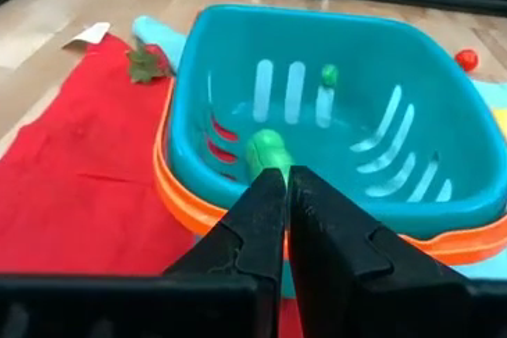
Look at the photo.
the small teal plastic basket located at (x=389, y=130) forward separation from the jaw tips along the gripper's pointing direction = 0.218 meters
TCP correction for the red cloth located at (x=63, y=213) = left 0.119 meters, down 0.095 meters
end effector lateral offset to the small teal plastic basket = right 0.099 meters
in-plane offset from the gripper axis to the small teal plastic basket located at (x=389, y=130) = right 0.099 meters, down 0.075 meters
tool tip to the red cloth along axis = 0.134 meters
